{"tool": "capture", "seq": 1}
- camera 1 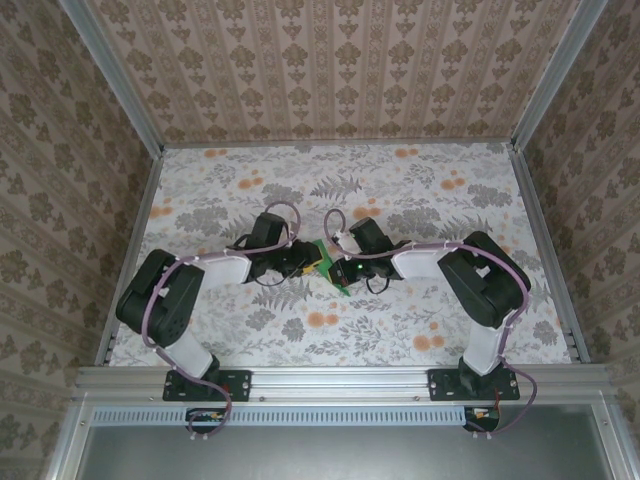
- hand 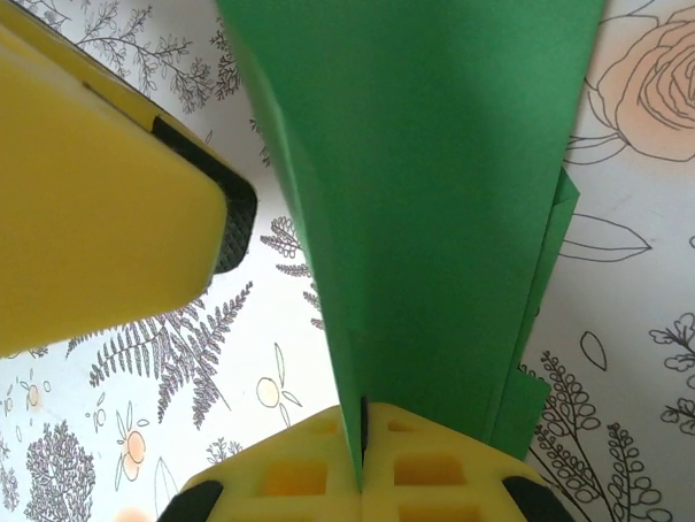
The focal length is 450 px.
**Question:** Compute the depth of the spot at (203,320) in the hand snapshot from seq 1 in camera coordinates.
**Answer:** about 14.0 centimeters

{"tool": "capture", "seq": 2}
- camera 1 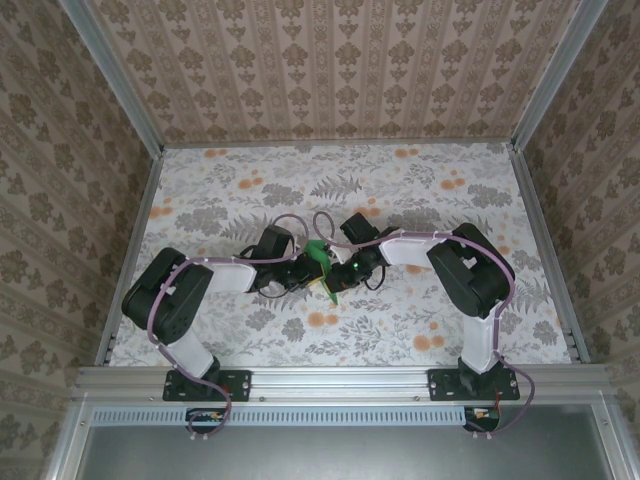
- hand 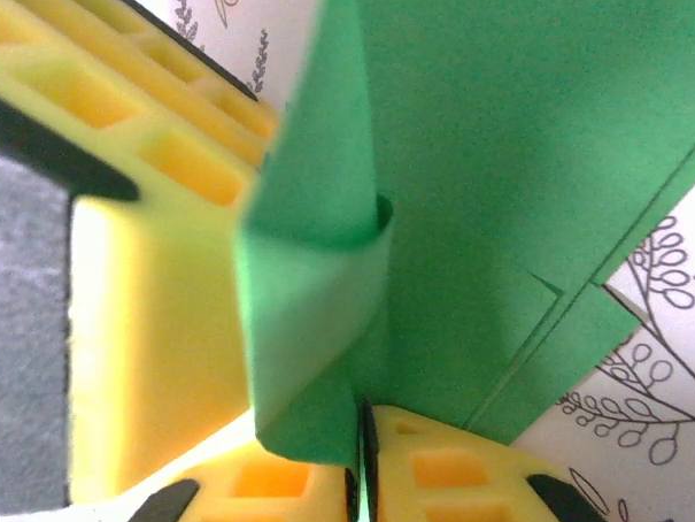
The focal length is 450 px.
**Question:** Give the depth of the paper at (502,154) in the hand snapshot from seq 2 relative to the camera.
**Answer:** about 6.9 centimeters

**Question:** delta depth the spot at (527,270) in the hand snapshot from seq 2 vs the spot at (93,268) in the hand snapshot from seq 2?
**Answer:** about 3.8 centimeters

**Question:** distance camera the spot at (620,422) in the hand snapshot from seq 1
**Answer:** about 7.7 centimeters

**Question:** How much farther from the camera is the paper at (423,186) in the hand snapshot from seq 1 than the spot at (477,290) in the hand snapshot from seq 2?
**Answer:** 2.1 centimeters

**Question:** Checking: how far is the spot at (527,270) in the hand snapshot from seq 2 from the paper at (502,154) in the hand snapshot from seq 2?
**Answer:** about 1.9 centimeters

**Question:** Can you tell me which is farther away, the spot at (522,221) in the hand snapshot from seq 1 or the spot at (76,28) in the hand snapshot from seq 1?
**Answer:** the spot at (76,28) in the hand snapshot from seq 1

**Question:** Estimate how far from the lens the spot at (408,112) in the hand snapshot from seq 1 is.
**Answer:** about 9.9 centimeters

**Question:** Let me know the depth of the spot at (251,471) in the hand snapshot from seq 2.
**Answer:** about 6.9 centimeters

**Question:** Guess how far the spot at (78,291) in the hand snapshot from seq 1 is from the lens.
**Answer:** about 4.4 centimeters

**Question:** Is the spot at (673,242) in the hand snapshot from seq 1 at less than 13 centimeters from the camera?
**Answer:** yes

